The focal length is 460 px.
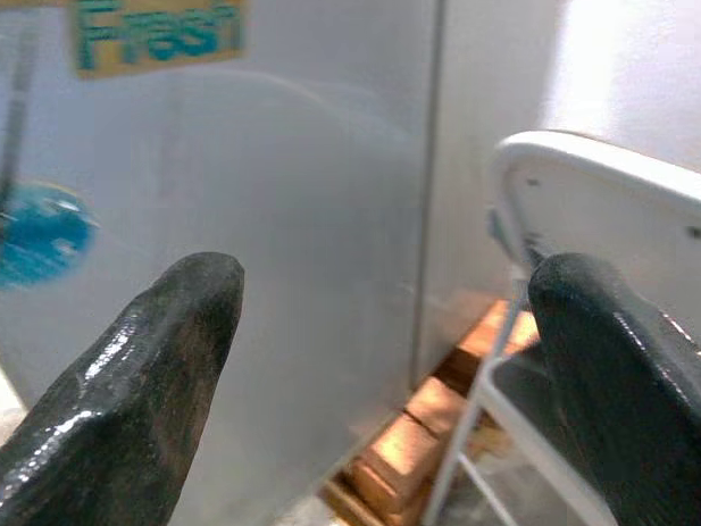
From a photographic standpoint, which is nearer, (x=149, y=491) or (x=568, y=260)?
(x=149, y=491)

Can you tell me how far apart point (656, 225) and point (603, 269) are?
0.27 metres

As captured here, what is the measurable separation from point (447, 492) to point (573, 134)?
66.6cm

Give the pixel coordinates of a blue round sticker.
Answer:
(30, 234)

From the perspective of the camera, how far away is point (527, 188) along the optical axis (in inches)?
16.86

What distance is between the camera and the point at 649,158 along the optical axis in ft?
0.98

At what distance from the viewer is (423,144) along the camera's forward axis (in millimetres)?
546

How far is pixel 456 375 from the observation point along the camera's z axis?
916 millimetres

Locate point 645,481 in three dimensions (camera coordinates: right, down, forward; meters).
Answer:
(0.042, 0.031, 0.066)

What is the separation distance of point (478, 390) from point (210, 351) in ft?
2.09

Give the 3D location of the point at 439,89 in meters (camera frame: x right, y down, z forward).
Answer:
(0.102, -0.202, 0.528)

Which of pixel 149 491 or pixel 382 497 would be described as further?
pixel 382 497

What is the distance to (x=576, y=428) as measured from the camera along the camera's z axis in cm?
8.4

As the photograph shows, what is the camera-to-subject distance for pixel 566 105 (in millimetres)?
825

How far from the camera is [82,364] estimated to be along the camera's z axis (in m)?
0.06

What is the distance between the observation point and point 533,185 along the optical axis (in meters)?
0.42

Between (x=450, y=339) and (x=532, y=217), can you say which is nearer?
(x=532, y=217)

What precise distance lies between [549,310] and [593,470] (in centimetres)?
2.9
